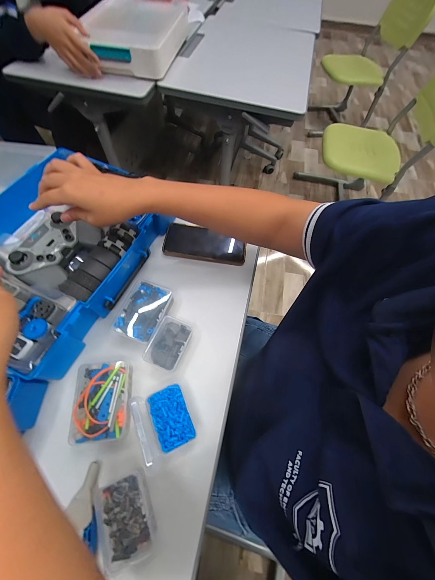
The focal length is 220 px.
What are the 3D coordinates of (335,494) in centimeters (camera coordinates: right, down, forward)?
(7.9, 13.7, 14.7)

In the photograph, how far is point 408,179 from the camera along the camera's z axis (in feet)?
4.036

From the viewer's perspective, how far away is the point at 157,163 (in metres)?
1.366

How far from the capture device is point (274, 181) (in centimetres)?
143.1

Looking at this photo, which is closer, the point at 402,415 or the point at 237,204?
the point at 402,415

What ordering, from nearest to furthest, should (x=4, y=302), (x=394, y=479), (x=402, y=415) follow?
1. (x=394, y=479)
2. (x=402, y=415)
3. (x=4, y=302)

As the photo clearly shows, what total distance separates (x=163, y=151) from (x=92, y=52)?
693 mm

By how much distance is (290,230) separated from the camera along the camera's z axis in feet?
1.051

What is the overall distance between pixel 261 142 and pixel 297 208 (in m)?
1.348

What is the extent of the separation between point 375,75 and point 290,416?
186.6cm

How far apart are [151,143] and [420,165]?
148.5 centimetres

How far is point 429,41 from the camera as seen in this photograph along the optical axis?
4.237 ft

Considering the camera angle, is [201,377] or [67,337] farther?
[201,377]

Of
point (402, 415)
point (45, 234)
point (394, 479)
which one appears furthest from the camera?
point (45, 234)

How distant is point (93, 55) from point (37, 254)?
27.17 inches

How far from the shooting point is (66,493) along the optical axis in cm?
26.0

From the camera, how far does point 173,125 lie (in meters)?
1.501

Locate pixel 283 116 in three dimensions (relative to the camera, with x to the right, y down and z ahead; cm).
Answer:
(20.6, -53.8, 68.1)

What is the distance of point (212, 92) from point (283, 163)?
0.709 meters

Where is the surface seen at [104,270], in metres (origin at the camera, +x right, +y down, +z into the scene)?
(-0.172, -0.031, 0.336)

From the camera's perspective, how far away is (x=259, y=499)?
0.211 meters

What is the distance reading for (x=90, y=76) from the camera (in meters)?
0.670

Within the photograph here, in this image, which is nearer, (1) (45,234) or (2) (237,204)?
(2) (237,204)
